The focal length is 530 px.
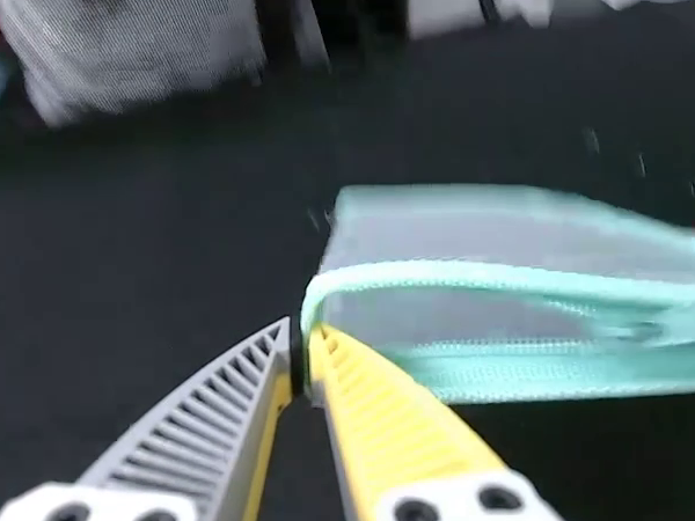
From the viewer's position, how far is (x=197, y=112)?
0.482m

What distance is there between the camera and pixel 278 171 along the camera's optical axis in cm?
41.1

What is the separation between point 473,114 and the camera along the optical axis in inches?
16.90

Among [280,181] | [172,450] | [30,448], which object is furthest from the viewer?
[280,181]

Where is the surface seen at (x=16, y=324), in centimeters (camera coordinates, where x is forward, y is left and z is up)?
(34.0, 21.7, -4.2)

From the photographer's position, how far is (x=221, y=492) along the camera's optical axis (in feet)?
0.250

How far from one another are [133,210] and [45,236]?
6.8 cm

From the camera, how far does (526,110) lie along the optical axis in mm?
424

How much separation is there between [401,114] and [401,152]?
0.052m

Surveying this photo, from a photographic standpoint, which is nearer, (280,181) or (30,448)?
(30,448)

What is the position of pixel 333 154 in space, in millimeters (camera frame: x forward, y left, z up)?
(417, 12, 84)

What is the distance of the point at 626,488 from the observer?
0.235 metres

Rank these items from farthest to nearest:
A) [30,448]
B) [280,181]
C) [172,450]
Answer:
[280,181] → [30,448] → [172,450]

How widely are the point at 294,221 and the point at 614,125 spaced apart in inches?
9.74

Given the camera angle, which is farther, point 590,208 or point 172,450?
point 590,208

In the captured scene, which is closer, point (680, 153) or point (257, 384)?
point (257, 384)

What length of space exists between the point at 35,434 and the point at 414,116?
1.142 ft

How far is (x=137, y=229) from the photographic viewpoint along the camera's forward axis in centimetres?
38.7

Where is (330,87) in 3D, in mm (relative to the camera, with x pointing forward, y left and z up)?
(484, 16, 160)

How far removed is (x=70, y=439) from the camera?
28.4cm

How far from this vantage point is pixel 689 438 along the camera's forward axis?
0.246 metres

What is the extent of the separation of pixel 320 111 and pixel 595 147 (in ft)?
0.724

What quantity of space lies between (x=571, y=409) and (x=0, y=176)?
478 mm
